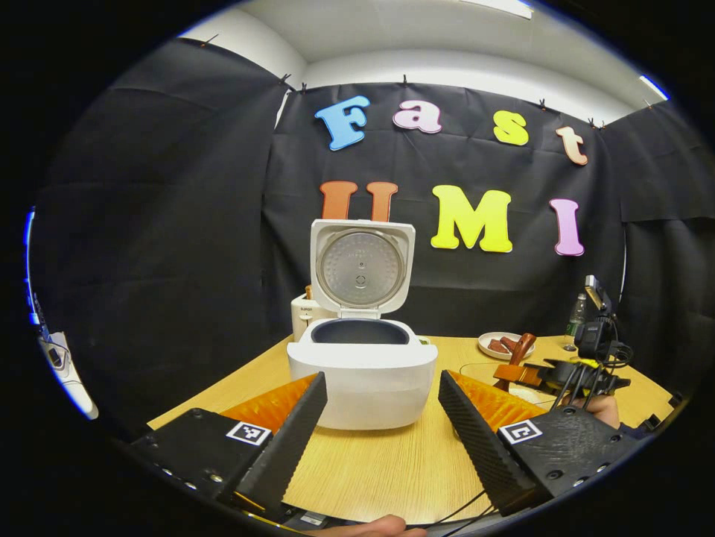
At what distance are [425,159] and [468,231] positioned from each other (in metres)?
0.40

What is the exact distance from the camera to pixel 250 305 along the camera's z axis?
3.099 feet

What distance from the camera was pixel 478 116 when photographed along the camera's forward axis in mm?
823

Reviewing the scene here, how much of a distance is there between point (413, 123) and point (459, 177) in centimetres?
37.6

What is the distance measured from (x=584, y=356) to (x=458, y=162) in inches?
39.05

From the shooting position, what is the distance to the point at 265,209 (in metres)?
1.01

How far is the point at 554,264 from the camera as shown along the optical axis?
2.553 ft

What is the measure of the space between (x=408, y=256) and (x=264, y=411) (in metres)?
0.46

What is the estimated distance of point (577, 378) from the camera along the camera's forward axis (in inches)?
5.41

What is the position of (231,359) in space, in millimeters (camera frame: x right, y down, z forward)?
(-541, 417, 827)

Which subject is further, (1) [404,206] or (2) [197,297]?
(1) [404,206]

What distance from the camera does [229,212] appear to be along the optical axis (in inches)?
32.91

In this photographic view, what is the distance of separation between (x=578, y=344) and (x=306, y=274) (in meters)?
0.94

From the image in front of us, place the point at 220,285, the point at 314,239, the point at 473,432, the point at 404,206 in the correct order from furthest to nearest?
the point at 404,206
the point at 220,285
the point at 314,239
the point at 473,432

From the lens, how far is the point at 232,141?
767 millimetres

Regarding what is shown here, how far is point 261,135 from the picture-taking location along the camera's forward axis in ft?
2.94

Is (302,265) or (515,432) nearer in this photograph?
(515,432)

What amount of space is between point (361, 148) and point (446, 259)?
66.8cm

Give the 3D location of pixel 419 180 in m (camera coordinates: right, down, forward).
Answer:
(0.251, -0.420, 0.911)

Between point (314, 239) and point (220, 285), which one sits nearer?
point (314, 239)

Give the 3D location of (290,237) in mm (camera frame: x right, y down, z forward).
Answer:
(-294, -150, 992)

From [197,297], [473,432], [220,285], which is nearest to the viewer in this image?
[473,432]

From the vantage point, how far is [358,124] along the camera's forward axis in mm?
934
